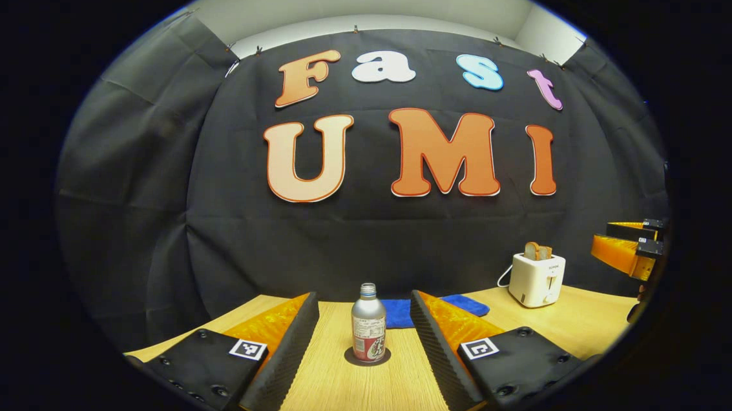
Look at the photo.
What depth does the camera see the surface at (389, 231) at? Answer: About 60.8 cm.
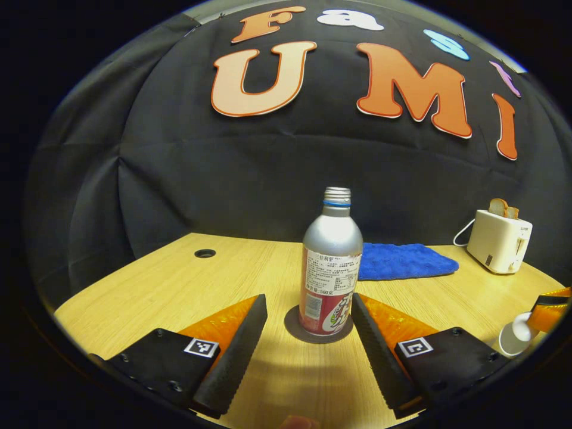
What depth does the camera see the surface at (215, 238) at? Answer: About 53.2 cm.
